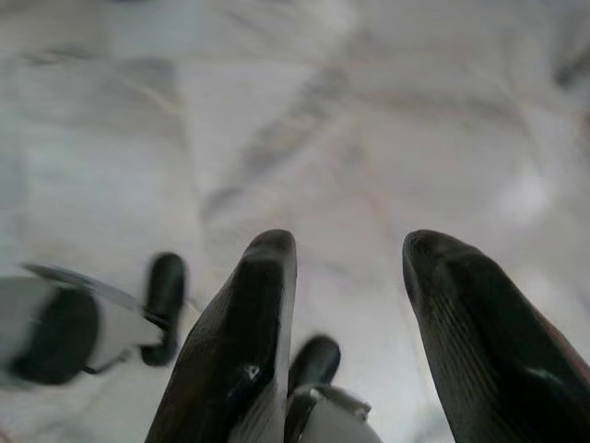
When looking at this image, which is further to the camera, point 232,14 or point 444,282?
point 232,14

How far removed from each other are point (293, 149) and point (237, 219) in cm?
18.4

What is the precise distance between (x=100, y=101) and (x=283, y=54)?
0.445 meters

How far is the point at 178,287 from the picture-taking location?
0.596 m

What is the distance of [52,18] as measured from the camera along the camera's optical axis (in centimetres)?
88.3

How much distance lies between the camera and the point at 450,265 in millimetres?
72

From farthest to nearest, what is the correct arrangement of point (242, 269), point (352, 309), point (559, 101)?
1. point (559, 101)
2. point (352, 309)
3. point (242, 269)

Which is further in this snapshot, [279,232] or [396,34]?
[396,34]

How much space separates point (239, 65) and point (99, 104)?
13.77 inches

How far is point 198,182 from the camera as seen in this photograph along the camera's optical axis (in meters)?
0.792

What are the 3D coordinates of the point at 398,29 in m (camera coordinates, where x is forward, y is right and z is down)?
(0.861, 0.243, -0.431)

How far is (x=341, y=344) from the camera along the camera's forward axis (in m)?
0.689

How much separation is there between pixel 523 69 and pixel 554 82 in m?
0.077

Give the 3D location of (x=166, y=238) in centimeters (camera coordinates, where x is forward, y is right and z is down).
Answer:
(79.0, -26.9, 4.6)

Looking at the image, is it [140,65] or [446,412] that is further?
[140,65]

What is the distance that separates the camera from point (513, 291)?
0.065m

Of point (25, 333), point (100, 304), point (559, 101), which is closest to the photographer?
point (25, 333)

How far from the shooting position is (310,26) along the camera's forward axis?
0.854 m

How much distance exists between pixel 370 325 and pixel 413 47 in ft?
2.062

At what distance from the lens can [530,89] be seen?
86.1 centimetres

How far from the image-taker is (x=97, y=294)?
1.107ft

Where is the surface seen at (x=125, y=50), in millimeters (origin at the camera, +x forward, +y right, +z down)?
(874, -393, -390)
